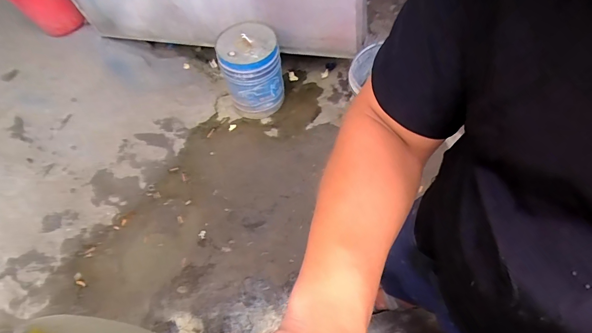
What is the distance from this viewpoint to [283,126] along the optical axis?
1.717 m

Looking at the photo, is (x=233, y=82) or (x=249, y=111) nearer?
(x=233, y=82)

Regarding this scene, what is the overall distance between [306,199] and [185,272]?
0.559 metres

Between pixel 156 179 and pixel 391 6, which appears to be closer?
pixel 156 179

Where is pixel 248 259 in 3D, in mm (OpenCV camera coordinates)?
(-187, 365, 1344)

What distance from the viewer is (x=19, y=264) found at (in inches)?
57.65

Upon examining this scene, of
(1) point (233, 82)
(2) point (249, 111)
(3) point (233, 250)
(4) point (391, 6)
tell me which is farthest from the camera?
(4) point (391, 6)

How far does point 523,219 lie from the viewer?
0.257m

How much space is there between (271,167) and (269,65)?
0.449 meters

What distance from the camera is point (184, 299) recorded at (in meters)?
1.302

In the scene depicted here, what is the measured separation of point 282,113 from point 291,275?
2.743 ft

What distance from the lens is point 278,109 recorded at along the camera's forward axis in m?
1.775

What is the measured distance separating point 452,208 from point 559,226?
12.2cm

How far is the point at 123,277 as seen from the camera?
55.06 inches

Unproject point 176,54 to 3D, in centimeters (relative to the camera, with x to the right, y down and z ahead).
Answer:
(-75.0, -70.2, 215.8)

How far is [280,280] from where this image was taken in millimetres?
1268

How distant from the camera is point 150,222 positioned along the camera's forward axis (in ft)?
4.980

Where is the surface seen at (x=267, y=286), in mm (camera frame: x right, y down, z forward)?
(-105, 442, 1273)

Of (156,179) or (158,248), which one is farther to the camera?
(156,179)

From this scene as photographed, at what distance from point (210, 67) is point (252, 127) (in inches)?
22.68

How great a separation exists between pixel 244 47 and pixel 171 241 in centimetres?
88.4

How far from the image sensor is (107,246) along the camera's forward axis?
1.476m

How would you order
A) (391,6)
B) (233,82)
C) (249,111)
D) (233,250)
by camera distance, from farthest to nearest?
(391,6) > (249,111) > (233,82) > (233,250)
